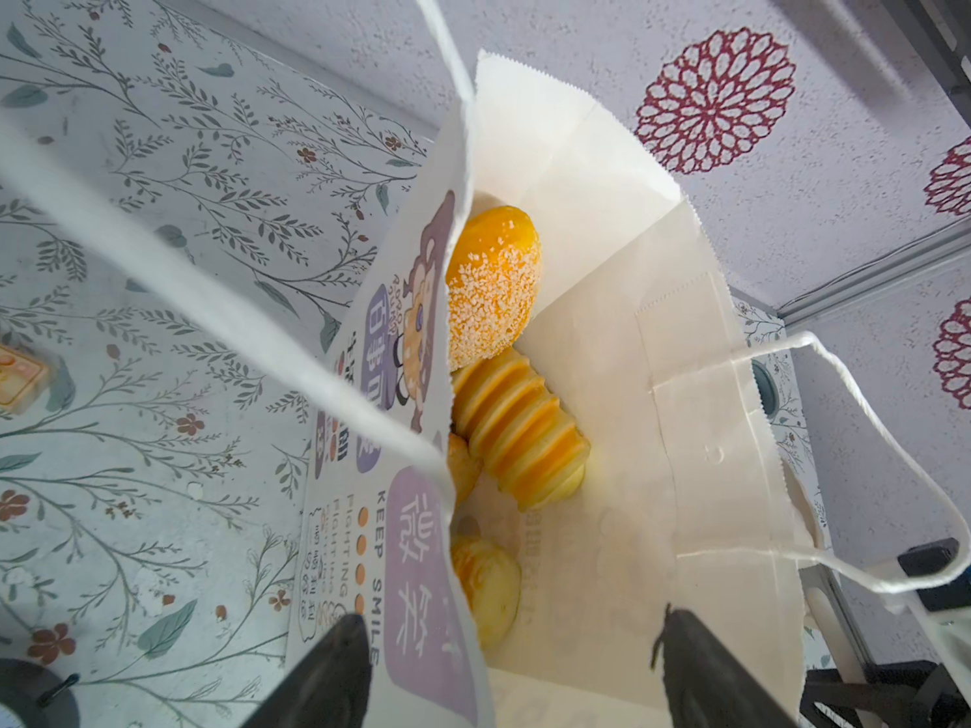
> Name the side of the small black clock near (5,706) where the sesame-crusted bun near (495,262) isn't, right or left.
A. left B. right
A
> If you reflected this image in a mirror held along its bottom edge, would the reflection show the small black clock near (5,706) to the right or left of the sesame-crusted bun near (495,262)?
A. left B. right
A
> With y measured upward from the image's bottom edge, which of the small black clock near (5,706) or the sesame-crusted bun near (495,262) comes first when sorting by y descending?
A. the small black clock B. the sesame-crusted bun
B
